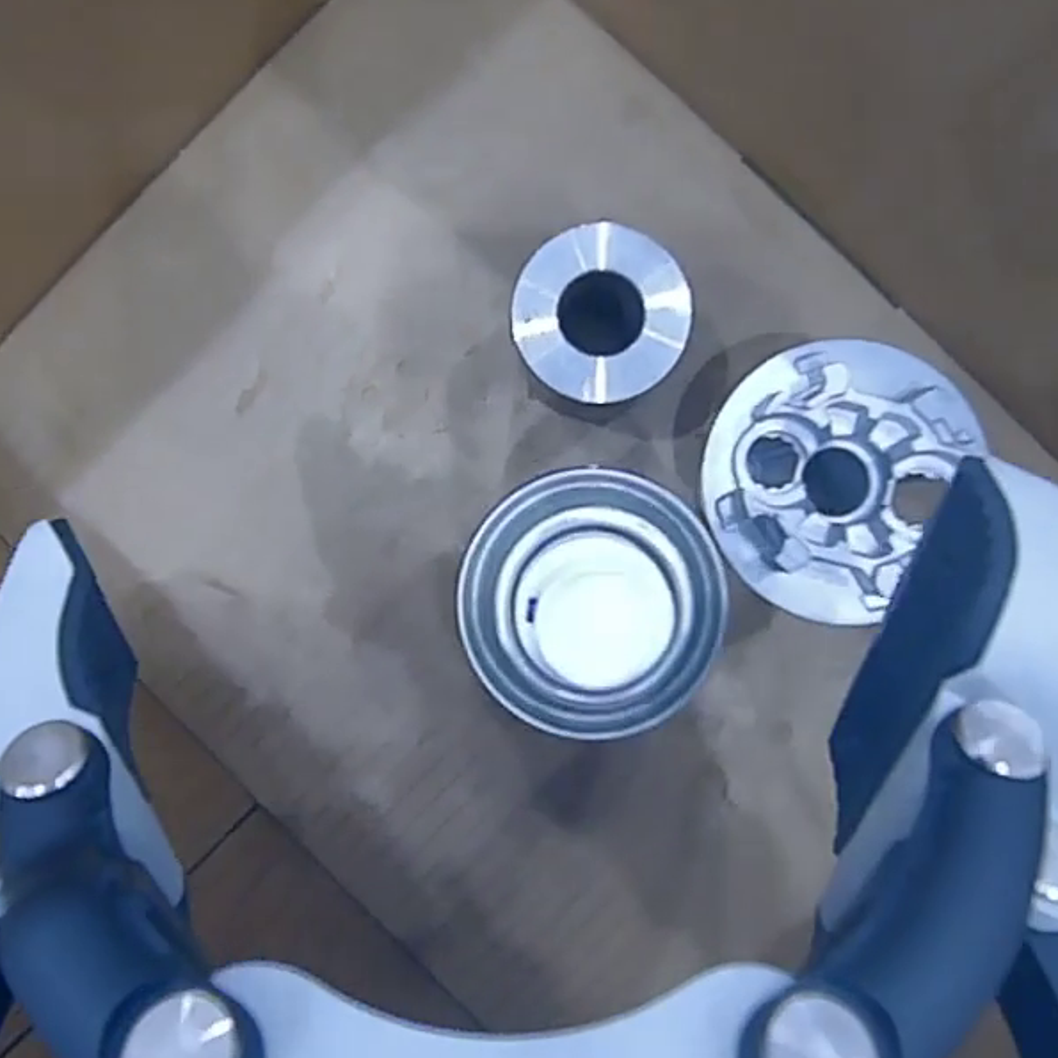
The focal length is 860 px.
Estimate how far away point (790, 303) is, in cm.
23.3
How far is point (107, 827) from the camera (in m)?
0.078
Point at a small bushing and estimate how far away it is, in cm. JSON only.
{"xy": [601, 312], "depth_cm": 19.3}
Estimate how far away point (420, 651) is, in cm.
23.4
